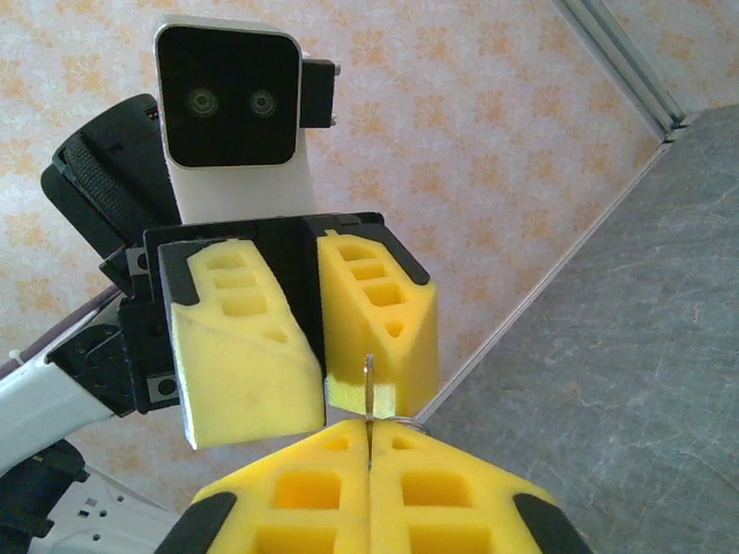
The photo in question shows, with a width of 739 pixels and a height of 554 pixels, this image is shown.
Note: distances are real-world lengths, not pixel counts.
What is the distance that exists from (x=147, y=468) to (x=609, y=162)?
88.2 cm

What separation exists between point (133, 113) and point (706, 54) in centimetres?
70.0

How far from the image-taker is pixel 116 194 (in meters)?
0.200

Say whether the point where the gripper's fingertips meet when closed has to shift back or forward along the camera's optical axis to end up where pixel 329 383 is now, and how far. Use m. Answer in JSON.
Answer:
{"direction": "forward", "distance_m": 0.055}

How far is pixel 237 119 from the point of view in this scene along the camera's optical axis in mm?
143

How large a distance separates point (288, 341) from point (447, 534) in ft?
0.168

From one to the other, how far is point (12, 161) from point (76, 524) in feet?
1.563

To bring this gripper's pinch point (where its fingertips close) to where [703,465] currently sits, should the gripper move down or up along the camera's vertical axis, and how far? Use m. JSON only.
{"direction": "down", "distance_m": 0.111}

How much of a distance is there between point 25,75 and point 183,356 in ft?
2.225

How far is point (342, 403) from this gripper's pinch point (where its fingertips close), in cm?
4.6

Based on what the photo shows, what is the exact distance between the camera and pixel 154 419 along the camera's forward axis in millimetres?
687

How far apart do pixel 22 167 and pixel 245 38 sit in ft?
2.070

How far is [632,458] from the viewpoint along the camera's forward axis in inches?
15.11

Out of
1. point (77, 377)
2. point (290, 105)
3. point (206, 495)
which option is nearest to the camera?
point (206, 495)

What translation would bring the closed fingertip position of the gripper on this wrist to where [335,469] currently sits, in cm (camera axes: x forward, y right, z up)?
(-2.2, -0.6, 0.4)

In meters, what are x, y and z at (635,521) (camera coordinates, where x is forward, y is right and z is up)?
(0.350, 0.205, -0.194)

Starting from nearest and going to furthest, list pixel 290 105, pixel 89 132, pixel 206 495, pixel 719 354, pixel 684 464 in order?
pixel 206 495
pixel 290 105
pixel 89 132
pixel 684 464
pixel 719 354

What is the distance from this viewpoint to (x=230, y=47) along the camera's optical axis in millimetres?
131

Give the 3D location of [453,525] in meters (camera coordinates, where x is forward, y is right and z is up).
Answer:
(0.058, 0.010, -0.033)

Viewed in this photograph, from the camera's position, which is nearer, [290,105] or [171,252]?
[171,252]

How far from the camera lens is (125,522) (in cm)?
38.5

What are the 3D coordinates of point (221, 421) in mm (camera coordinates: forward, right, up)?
(98, -33, -32)

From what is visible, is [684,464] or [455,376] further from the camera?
[455,376]

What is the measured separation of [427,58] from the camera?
25.49 inches

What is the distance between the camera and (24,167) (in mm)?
592

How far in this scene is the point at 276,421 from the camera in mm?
95

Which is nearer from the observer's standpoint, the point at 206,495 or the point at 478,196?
the point at 206,495
